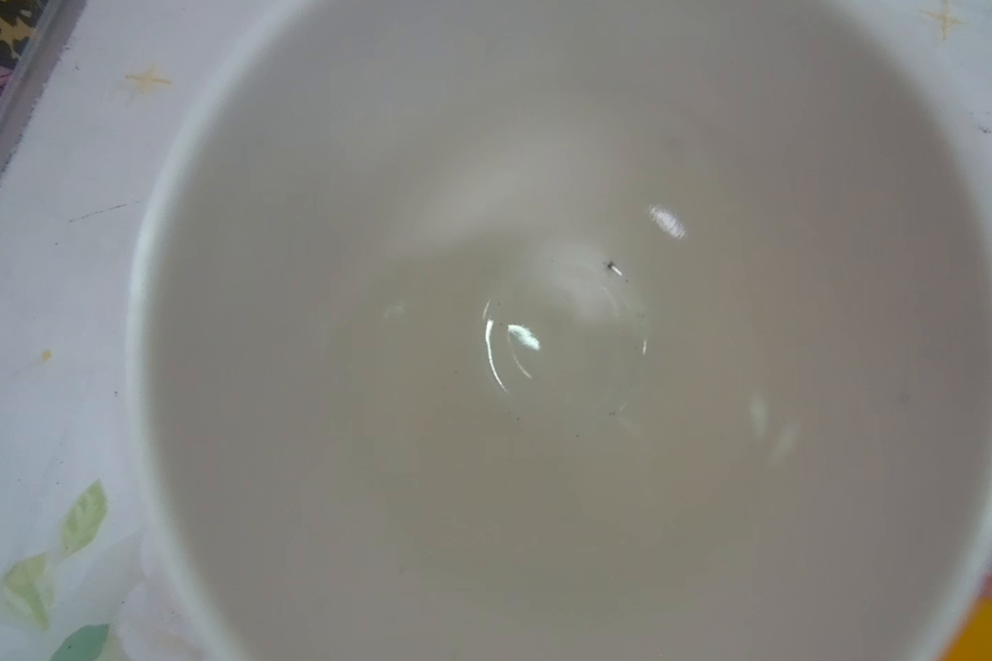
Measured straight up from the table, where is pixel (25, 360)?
0 millimeters.
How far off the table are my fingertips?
150 millimeters.
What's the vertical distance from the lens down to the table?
252 millimeters.
